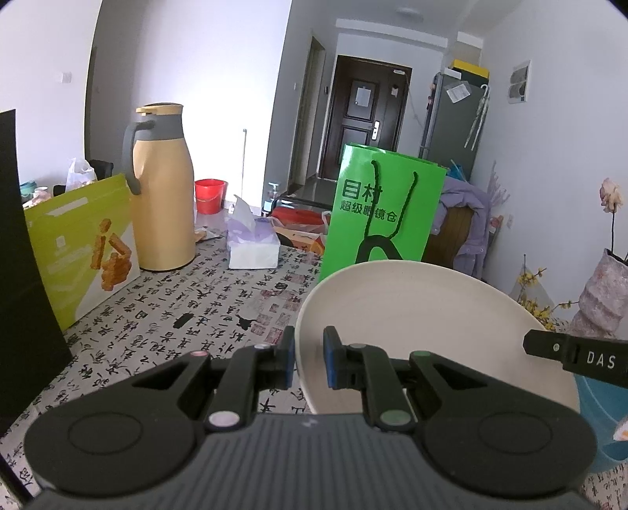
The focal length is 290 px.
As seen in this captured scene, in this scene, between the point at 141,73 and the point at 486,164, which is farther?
the point at 141,73

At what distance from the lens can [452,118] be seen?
2.59 meters

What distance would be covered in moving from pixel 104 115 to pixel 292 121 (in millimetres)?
2740

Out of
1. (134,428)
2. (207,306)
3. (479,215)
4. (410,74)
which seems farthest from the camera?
(410,74)

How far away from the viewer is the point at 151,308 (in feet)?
1.49

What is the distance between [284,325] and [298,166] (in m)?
4.07

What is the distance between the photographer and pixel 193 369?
0.08m

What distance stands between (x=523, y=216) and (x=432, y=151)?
1570mm

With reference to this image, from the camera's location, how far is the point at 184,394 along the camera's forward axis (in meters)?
0.07

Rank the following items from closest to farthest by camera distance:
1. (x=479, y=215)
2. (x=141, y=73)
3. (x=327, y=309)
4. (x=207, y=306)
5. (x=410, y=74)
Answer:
(x=327, y=309)
(x=207, y=306)
(x=479, y=215)
(x=141, y=73)
(x=410, y=74)

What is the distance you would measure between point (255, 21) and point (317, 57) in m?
1.62

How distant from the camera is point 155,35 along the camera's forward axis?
236.4 cm

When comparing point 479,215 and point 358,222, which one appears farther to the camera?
point 479,215

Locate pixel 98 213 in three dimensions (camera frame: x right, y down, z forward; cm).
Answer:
(-35.2, -7.9, 38.9)

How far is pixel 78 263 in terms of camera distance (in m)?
0.36

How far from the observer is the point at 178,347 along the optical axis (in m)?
0.40

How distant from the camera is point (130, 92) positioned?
109.37 inches

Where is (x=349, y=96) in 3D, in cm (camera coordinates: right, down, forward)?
(66.3, -281.7, 442.3)

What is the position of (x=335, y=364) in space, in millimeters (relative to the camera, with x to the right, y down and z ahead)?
(9, 37, 102)

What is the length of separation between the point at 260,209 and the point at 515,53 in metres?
3.03

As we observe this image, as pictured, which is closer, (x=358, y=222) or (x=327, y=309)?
(x=327, y=309)

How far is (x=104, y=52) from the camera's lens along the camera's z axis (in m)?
2.54

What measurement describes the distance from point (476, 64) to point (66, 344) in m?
4.34
